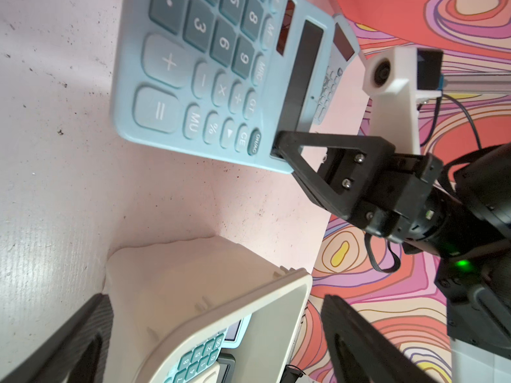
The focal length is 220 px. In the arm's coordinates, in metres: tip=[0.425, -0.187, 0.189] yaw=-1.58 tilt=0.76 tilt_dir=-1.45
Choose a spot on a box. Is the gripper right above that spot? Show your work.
Box: at (185, 280)
Going straight down, the gripper lands at: (106, 190)
Error right in the image ≈ 0.030 m
Error up in the image ≈ -0.067 m
Image right, in the arm's axes = (cos(yaw), sin(yaw)) = (cos(-1.58), sin(-1.58)) = (-0.009, -1.000)
Image up, in the arm's axes = (-sin(yaw), cos(yaw)) = (1.000, -0.009)
Move = error right × image right + error up × image up = 0.030 × (-0.009, -1.000) + (-0.067) × (1.000, -0.009) = (-0.067, -0.029) m
Target = tip + move = (0.425, -0.187) + (-0.067, -0.029) = (0.358, -0.216) m
Length of the move = √((-0.067)² + (-0.029)²) = 0.073 m
Lined up (within 0.02 m)? 0.073 ≥ 0.02, so no
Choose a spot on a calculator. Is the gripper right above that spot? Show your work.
Calculator: at (202, 77)
Going straight down, the gripper lands at: (106, 190)
Error right in the image ≈ 0.031 m
Error up in the image ≈ 0.088 m
Image right, in the arm's axes = (cos(yaw), sin(yaw)) = (cos(-1.58), sin(-1.58)) = (-0.009, -1.000)
Image up, in the arm's axes = (-sin(yaw), cos(yaw)) = (1.000, -0.009)
Move = error right × image right + error up × image up = 0.031 × (-0.009, -1.000) + 0.088 × (1.000, -0.009) = (0.088, -0.032) m
Target = tip + move = (0.425, -0.187) + (0.088, -0.032) = (0.513, -0.219) m
Length of the move = √(0.088² + (-0.032)²) = 0.094 m
Lined up (within 0.02 m)? 0.094 ≥ 0.02, so no
